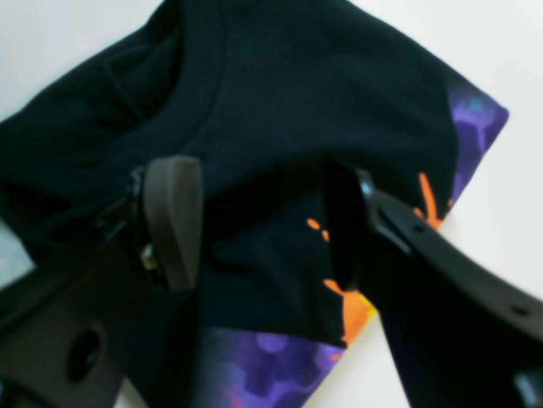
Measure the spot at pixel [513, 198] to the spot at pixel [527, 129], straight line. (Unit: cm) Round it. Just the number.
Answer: 6
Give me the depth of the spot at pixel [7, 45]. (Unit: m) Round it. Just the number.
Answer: 0.21
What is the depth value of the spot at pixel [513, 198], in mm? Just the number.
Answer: 218
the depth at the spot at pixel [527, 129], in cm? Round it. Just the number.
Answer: 24
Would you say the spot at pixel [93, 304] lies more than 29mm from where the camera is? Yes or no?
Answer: Yes
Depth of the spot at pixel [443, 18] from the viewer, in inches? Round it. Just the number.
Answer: 10
